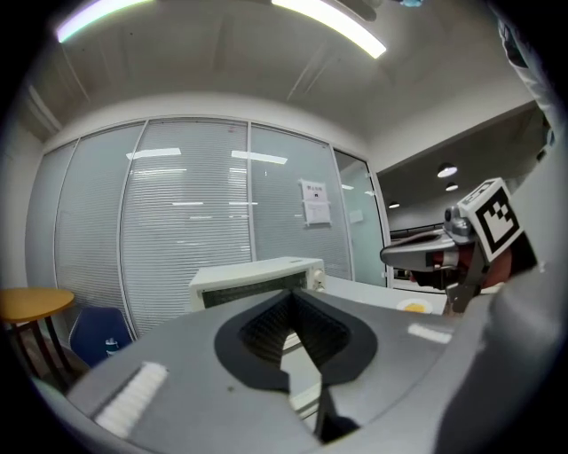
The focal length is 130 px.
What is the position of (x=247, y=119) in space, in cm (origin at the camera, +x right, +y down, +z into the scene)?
(-38.9, -110.3, 114.2)

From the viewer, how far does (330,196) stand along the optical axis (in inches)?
56.33

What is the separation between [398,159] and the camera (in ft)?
5.216

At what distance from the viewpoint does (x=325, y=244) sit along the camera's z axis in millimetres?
1300

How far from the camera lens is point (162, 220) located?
0.764 m

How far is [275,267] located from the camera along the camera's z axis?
0.410m

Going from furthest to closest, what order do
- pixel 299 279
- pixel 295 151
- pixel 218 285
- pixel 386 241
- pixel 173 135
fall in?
pixel 386 241, pixel 295 151, pixel 173 135, pixel 299 279, pixel 218 285

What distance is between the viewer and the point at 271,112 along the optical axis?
4.269 feet

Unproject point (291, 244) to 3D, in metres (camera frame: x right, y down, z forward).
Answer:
(0.060, 0.168, 1.154)

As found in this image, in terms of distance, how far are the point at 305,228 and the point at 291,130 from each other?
112.1 cm

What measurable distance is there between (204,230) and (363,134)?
10.003 feet

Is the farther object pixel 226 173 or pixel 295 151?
pixel 295 151

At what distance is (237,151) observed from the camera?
1.078 metres

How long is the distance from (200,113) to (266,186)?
106.0cm

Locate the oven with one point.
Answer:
(258, 283)

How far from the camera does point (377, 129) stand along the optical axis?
182.1 centimetres

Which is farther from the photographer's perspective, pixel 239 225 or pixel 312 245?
pixel 312 245

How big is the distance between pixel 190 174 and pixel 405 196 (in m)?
6.912
